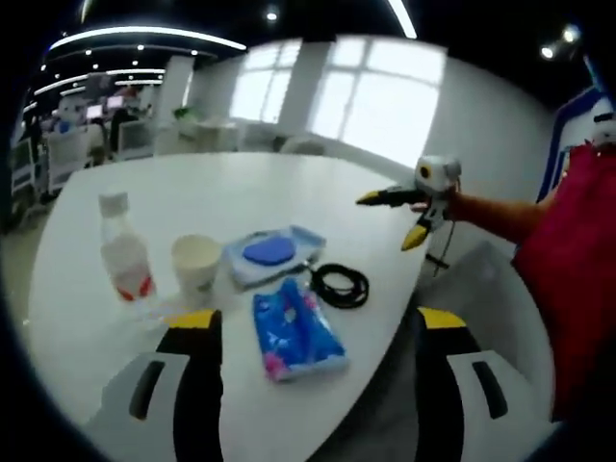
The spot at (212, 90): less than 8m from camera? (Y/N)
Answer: Y
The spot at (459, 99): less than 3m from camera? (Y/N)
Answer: Y
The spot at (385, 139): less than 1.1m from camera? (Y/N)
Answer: N
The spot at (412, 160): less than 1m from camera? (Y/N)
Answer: N
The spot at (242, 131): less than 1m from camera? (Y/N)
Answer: N
